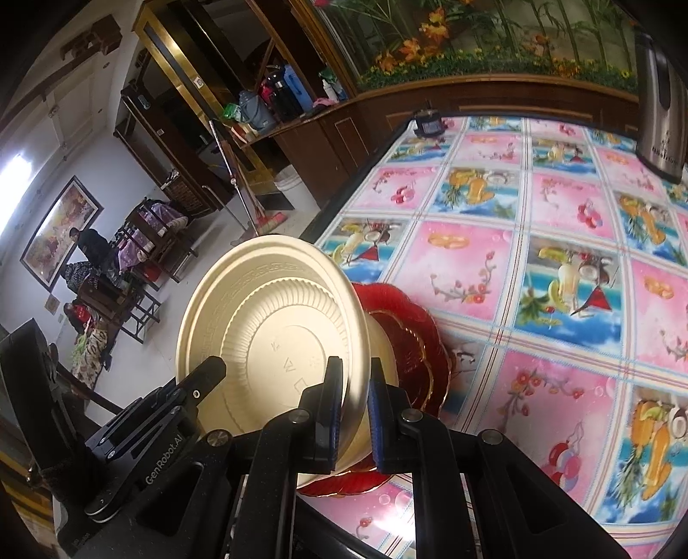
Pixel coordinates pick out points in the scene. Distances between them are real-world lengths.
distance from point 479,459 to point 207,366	16 cm.
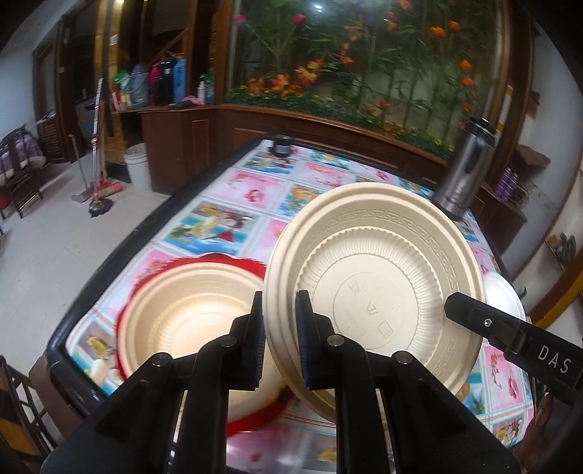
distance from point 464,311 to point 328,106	140 cm.
